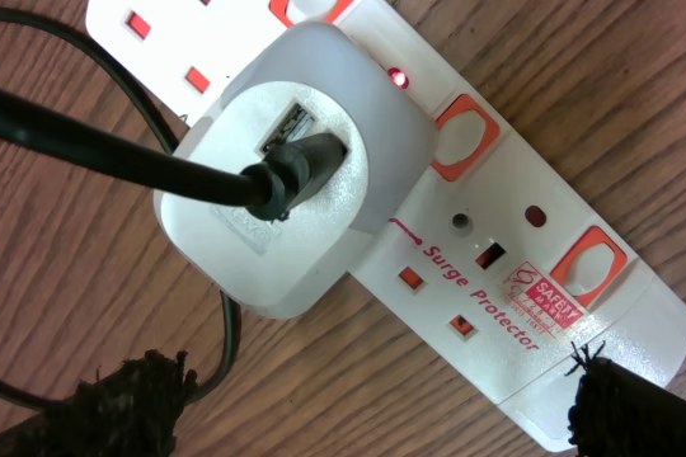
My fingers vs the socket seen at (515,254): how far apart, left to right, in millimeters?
right: 38 mm
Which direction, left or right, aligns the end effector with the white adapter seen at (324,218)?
left
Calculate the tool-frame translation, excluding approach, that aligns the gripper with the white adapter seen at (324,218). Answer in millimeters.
left: 13 mm, then up: 36 mm
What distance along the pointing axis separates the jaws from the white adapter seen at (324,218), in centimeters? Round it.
1 cm
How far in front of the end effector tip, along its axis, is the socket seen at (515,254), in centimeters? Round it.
3 cm
